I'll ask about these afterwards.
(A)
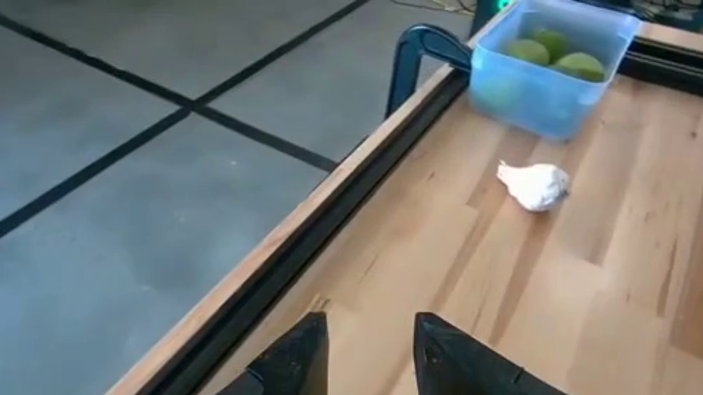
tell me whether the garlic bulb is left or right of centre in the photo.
right

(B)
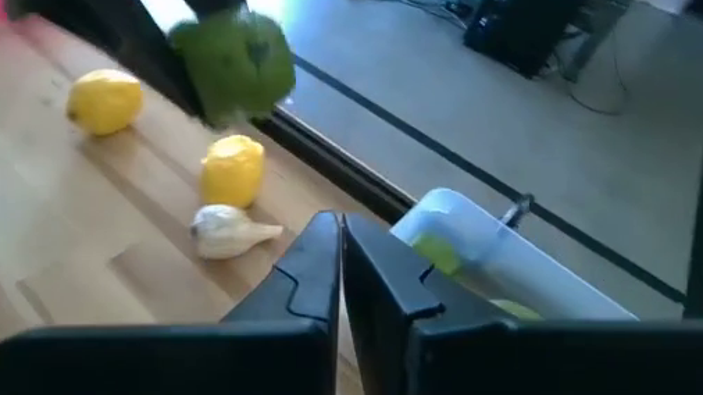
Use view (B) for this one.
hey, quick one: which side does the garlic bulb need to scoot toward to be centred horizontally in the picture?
right

